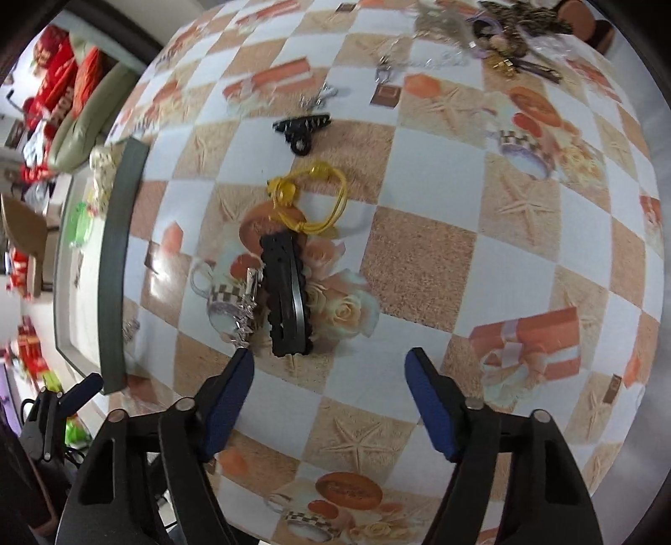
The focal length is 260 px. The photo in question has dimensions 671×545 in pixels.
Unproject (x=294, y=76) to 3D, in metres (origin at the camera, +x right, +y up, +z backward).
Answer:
(-0.031, 0.188, -0.174)

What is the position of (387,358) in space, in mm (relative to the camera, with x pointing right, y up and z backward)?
(36, -44, -151)

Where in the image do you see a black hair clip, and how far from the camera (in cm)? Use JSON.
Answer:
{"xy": [285, 293], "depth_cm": 16.1}

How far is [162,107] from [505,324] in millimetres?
422

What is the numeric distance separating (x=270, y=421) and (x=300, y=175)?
0.587 feet

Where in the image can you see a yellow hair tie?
(312, 196)

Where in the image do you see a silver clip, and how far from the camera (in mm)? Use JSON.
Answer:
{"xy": [248, 310], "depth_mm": 167}

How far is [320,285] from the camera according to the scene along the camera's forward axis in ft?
0.53

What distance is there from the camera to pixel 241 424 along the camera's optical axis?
175 mm

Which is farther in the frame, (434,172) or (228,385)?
(434,172)

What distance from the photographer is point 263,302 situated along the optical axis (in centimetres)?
17.0

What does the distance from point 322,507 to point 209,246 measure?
235 millimetres

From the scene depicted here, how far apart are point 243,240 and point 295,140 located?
8.0 cm

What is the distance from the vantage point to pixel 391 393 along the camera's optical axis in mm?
150

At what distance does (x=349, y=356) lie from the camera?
6.18 inches

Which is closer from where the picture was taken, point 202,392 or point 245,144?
point 202,392

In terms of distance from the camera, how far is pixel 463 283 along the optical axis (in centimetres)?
14.2

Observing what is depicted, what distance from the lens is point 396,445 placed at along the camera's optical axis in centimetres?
14.7

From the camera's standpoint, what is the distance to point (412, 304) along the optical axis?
14.9 cm
